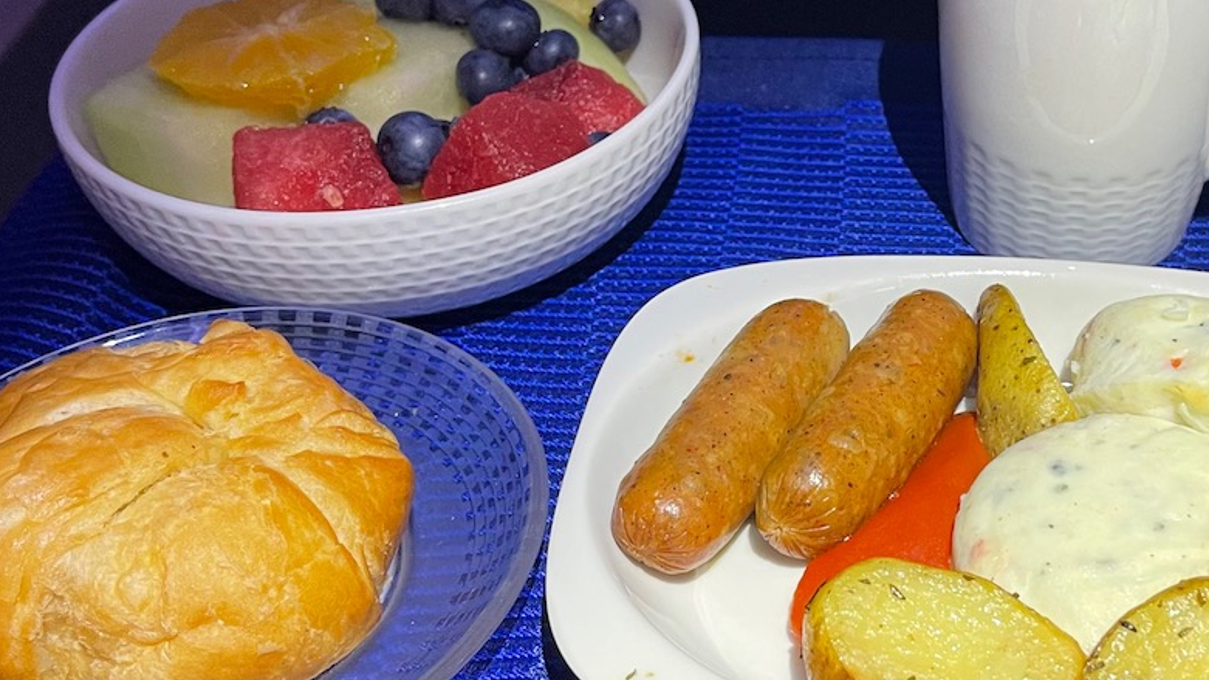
Operator: Compared with the white fruit bowl @ (x=409, y=231), is the bread roll @ (x=154, y=530) closer to the camera? Return JSON.
Robot: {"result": true}
Operator: If I drew a straight line from the white coffee mug @ (x=1119, y=19) to the bread roll @ (x=154, y=530), how long would it be? Give it in m. Return JSON.
Robot: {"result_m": 0.24}
Operator: 0.21 metres: is the white coffee mug @ (x=1119, y=19) farther than that from the camera? Return JSON.
Robot: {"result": true}
Operator: depth check: pixel (x=780, y=121) vs the white ceramic dish @ (x=748, y=584), which is farther
Return JSON.
Robot: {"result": "pixel (x=780, y=121)"}
Operator: How far into the scene is pixel (x=420, y=586), counting from the camera? Give it in m. Return JSON.
Robot: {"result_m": 0.40}
Operator: How far is the white ceramic dish @ (x=748, y=584) located from the white fruit bowl @ (x=409, y=231)? Give it in m. Return JSON.
Robot: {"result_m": 0.11}
Operator: How far from the camera would you say pixel (x=508, y=189) is? Give it in m. Return JSON.
Robot: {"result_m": 0.44}
